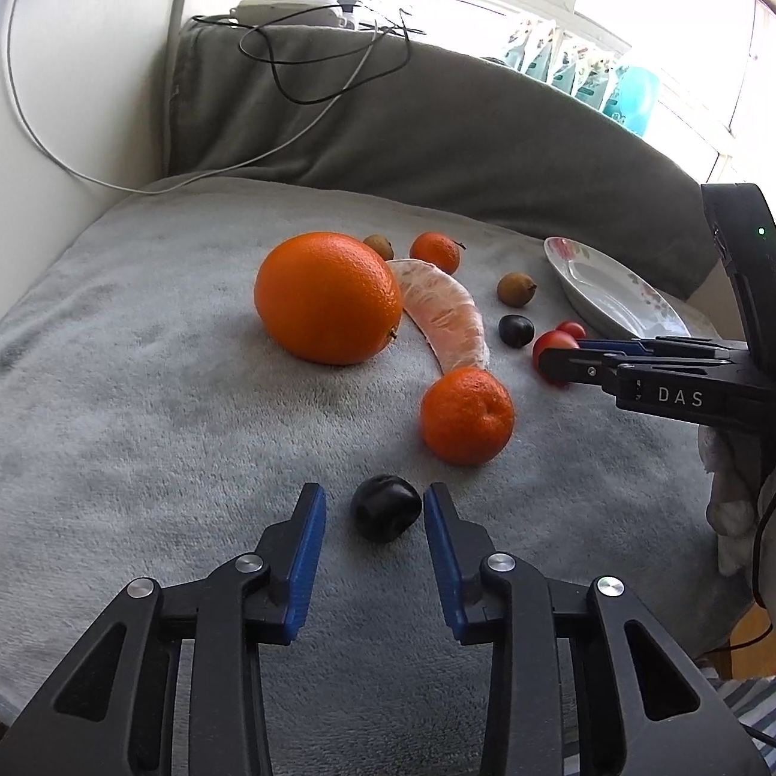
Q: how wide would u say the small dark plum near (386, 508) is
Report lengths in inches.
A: 1 inch
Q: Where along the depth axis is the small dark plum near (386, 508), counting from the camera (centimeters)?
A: 12 centimeters
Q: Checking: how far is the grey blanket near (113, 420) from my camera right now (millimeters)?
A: 133 millimeters
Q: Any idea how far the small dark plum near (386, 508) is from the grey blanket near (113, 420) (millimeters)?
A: 123 millimeters
